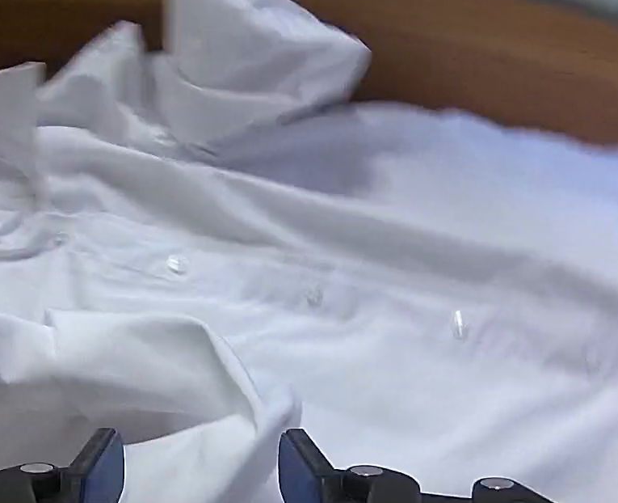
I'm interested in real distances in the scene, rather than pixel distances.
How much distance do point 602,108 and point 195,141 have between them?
1.035 feet

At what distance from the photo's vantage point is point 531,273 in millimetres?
308

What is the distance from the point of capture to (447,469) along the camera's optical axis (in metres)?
0.24

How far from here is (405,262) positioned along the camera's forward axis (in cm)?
31.2

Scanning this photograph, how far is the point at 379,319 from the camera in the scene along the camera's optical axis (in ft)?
0.98

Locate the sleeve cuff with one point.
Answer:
(209,449)

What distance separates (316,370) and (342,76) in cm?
17.9

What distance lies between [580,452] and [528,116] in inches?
11.14

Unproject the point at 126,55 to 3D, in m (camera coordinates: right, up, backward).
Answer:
(-0.123, 0.139, -0.392)

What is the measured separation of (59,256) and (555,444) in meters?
0.28

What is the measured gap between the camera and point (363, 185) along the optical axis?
0.34 m

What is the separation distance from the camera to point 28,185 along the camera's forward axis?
341 mm

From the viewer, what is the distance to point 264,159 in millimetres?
347

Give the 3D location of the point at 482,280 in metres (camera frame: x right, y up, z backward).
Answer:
(0.091, -0.014, -0.304)

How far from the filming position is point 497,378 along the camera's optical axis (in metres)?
0.27
